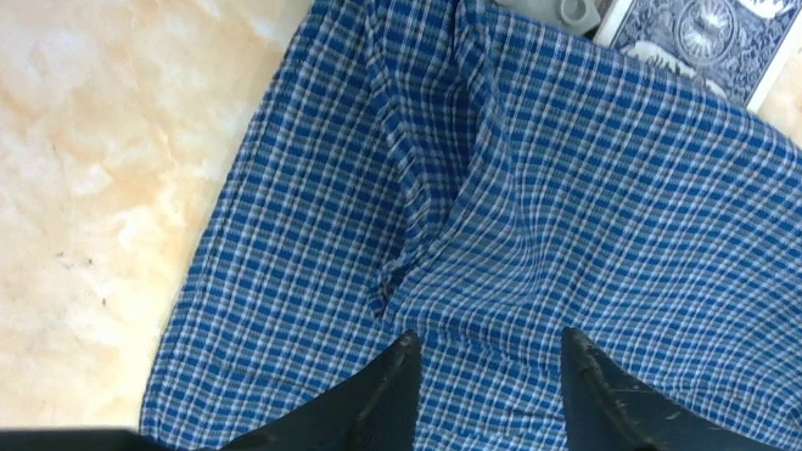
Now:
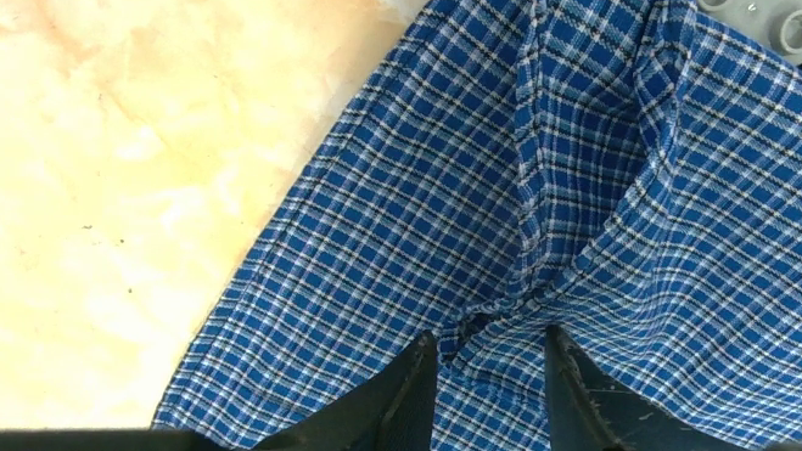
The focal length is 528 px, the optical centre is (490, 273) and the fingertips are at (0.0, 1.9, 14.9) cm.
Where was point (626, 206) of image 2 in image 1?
[478, 152]
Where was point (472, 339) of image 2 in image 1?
[394, 294]
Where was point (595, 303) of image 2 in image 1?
[485, 241]
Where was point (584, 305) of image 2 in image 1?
[478, 246]
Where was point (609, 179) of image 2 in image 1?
[463, 141]
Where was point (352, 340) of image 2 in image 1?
[293, 309]
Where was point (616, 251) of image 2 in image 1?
[484, 188]
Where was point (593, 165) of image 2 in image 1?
[447, 132]
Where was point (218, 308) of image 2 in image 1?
[179, 302]
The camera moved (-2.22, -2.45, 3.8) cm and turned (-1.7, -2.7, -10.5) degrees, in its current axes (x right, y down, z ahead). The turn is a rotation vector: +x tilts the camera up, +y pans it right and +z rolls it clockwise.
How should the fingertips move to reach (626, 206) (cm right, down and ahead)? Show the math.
Match in image 1: (478, 152)
Lens distortion: small
With the camera's turn undone = (478, 152) rotated by (1.7, 2.7, 10.5) degrees = (527, 137)
Disparity in x = 527 − 626 = -99 px
Pixels from centre = 527 − 490 = 37 px
Depth = (focal length × move right − pixels from centre × move ahead) ÷ disparity = (528 × (-2.22) − 37 × 3.8) ÷ (-99) = (-1172.16 − 140.6) ÷ (-99) = -1312.76 ÷ (-99) = 13.3 cm
Right of the camera = (x − centre x) × depth ÷ focal length = (626 − 490) × 13.3 ÷ 528 = 3.4 cm
Down from the camera = (y − centre y) × depth ÷ focal length = (206 − 273) × 13.3 ÷ 528 = -1.7 cm
From the fingertips = (right, down, depth) − fingertips = (3.4, -1.7, 13.3) − (0.0, 1.9, 14.9) = (3.4, -3.6, -1.6) cm
Would the fingertips close on that exact spot? no
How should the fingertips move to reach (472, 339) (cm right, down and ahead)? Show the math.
Match in image 1: (394, 294)
Lens distortion: small
With the camera's turn undone = (394, 294) rotated by (1.7, 2.7, 10.5) degrees = (419, 263)
Disparity in y = 263 − 339 = -76 px
Pixels from centre = 263 − 273 = -10 px
Depth = (focal length × move down − pixels from centre × move ahead) ÷ disparity = (528 × (-2.45) − (-10) × 3.8) ÷ (-76) = (-1293.6 − (-38)) ÷ (-76) = -1255.6 ÷ (-76) = 16.5 cm
Right of the camera = (x − centre x) × depth ÷ focal length = (472 − 490) × 16.5 ÷ 528 = -0.6 cm
Down from the camera = (y − centre y) × depth ÷ focal length = (339 − 273) × 16.5 ÷ 528 = 2.1 cm
From the fingertips = (right, down, depth) − fingertips = (-0.6, 2.1, 16.5) − (0.0, 1.9, 14.9) = (-0.6, 0.2, 1.6) cm
Would the fingertips close on that exact spot? maybe
